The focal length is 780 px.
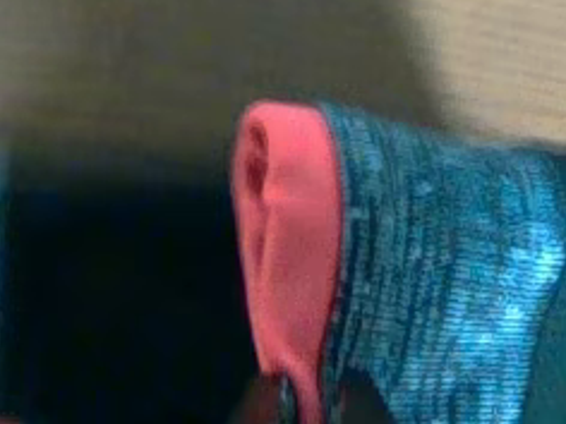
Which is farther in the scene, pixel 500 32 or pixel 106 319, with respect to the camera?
pixel 500 32

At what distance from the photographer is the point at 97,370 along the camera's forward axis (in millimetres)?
246

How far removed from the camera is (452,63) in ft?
0.936

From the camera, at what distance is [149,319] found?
25.1 centimetres

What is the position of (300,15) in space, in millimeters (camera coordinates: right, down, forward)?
(6, -68, 264)

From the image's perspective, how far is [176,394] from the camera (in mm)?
255

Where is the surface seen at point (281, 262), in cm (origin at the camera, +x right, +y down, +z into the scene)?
(0.0, 0.7, 11.1)

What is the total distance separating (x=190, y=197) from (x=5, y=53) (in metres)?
0.072

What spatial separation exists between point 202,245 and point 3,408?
0.076 m

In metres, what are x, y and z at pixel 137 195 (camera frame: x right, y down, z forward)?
(-0.046, -0.006, 0.248)

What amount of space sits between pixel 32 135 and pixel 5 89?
1.6 cm

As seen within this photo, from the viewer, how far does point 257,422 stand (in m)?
0.080

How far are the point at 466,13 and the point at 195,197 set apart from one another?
124 mm

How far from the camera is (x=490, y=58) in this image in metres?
0.291

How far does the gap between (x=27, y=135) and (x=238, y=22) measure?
7.7cm

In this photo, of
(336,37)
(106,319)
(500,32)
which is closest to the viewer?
(106,319)

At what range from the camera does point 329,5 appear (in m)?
0.267

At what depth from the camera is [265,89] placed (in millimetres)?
261

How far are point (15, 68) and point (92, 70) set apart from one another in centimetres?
2.3

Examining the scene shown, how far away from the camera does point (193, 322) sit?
25.6cm

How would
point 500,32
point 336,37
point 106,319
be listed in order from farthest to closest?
point 500,32, point 336,37, point 106,319
